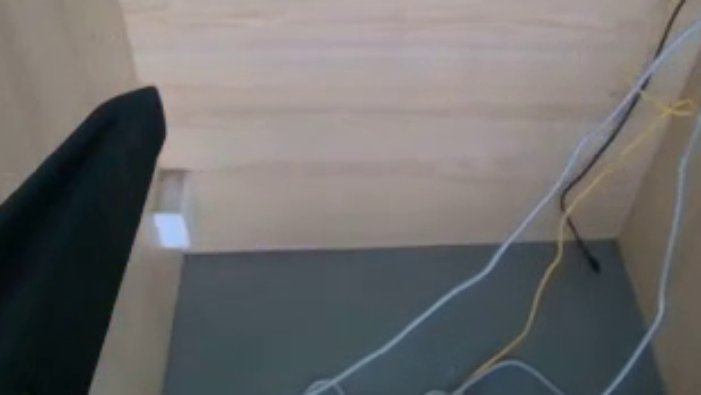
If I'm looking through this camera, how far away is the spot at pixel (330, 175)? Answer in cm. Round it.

115 centimetres

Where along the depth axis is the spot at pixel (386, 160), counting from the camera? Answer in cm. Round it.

113 centimetres

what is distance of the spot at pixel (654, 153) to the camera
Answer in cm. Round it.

113 centimetres

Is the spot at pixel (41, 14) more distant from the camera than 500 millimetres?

yep

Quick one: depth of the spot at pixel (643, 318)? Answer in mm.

1194 millimetres

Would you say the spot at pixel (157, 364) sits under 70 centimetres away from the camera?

nope

